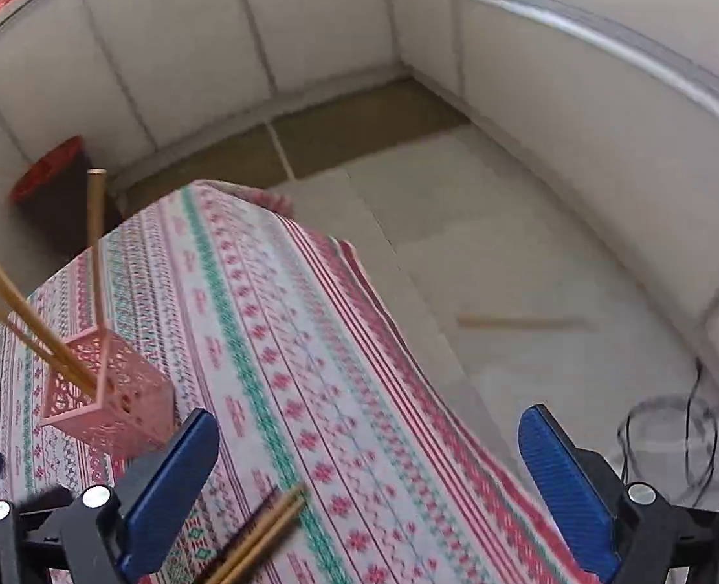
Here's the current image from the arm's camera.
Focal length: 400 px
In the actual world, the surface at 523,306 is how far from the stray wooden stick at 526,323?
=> About 3.2 cm
